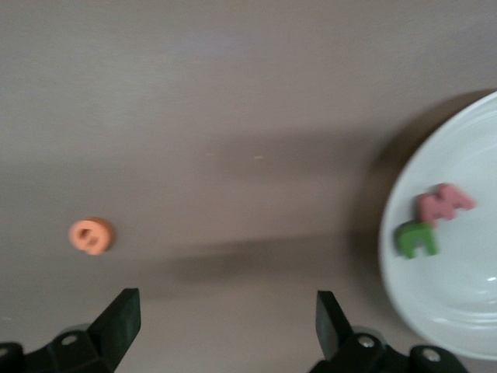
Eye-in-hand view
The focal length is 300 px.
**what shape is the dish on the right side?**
It looks round, though part of it is cut off by the frame.

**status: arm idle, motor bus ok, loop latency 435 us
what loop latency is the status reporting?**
435 us

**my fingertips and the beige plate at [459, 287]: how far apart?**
Approximately 7.2 inches.

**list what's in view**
white plate, orange, pink and green letter-like pieces, black gripper fingers, table surface

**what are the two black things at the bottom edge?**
gripper fingers

